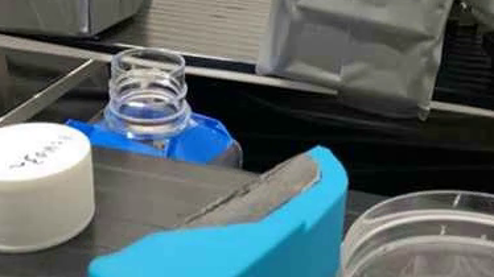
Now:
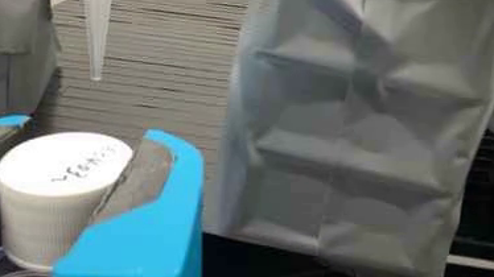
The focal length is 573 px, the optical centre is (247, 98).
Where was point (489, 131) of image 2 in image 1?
[475, 9]
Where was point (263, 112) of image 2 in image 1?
out of view
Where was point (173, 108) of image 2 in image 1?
[238, 18]
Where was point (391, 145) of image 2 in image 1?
[390, 1]
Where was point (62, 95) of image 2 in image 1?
[154, 8]
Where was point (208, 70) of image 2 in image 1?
out of view
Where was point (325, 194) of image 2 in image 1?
[344, 40]
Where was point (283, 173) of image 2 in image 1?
[315, 25]
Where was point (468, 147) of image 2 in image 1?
out of view
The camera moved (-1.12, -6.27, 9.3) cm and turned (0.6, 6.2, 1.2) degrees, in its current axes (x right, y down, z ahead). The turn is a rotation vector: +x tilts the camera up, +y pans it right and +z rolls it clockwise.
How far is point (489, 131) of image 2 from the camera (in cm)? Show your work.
Match in image 1: (475, 9)
Lens distortion: small
Without the rotation = (475, 9) rotated by (-0.6, -6.2, -1.2) degrees = (404, 14)
Parallax in y = 14 - 131 = -117 px
Pixels from centre = 14 - 98 = -84 px
Depth = (focal length × move down - pixels from centre × move ahead) / parallax = (573 × (-6.27) - (-84) × 9.3) / (-117) = (-3592.71 - (-781.2)) / (-117) = -2811.51 / (-117) = 24.0 cm
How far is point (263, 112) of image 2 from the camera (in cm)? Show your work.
Match in image 1: out of view, so can't triangulate
Estimated depth ≈ 19.9 cm
